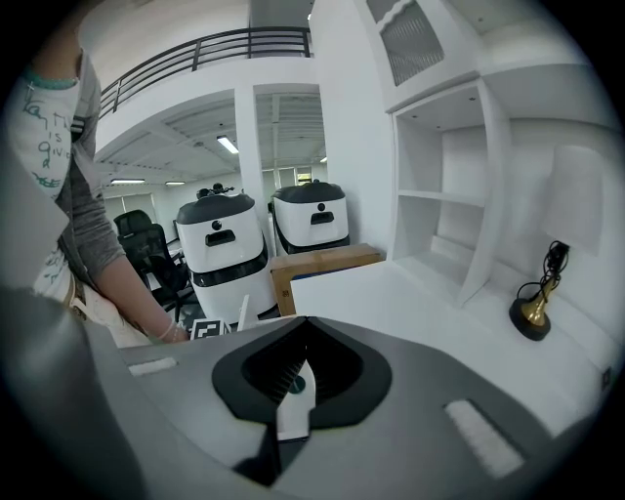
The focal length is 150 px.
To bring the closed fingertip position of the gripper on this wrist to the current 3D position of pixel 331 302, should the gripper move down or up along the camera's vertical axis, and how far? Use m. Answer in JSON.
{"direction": "down", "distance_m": 0.091}

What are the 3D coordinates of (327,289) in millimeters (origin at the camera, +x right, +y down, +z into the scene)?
(50, 125, 409)

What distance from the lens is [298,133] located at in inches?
117.03

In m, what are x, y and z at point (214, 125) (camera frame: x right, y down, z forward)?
(-1.828, -2.301, 2.042)

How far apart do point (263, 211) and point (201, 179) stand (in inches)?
152.82

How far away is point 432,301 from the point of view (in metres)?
0.30

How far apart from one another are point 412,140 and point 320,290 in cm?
54.6

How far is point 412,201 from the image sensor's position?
1.386 ft

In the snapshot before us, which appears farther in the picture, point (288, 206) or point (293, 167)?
point (293, 167)

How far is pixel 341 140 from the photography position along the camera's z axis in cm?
110.3

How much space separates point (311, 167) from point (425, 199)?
394.7 centimetres

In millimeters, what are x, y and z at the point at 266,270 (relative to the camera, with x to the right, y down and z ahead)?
(-297, 162, 963)

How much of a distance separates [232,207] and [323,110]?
4.885ft

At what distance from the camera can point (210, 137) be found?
91.13 inches

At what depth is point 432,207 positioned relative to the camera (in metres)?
0.45

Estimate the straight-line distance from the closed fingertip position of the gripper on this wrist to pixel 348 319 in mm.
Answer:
243

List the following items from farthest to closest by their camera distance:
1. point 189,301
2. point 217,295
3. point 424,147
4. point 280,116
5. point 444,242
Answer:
point 280,116
point 189,301
point 217,295
point 444,242
point 424,147

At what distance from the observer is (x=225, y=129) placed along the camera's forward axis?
222.9 centimetres

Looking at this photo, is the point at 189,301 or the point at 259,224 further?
the point at 189,301

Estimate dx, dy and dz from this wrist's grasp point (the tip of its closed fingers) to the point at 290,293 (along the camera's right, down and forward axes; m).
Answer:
(-0.101, 0.207, 0.674)

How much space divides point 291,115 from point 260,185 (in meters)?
1.89

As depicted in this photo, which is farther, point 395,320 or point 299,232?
point 299,232

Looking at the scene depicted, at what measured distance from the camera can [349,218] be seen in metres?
1.27

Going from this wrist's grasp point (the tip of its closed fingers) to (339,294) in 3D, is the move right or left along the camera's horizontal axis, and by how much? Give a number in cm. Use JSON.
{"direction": "right", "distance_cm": 8.6}

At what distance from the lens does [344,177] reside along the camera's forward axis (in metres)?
1.21

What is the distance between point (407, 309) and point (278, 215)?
95.2 centimetres

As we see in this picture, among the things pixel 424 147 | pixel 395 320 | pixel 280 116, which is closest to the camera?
pixel 395 320
